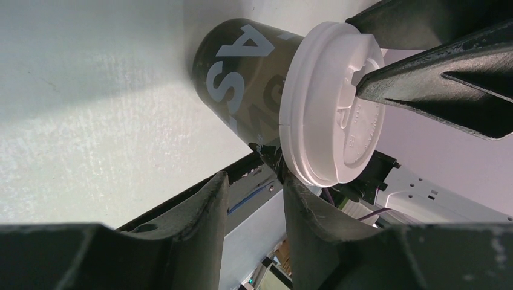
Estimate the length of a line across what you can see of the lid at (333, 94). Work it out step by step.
True size ≈ 8.0 cm
Edge pixels: (325, 186), (340, 23)
Size in the image = √((340 − 325)² + (186 − 23)²) = 164 px
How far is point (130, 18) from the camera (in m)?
0.128
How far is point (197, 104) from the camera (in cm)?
20.0
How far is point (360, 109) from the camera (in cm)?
13.8
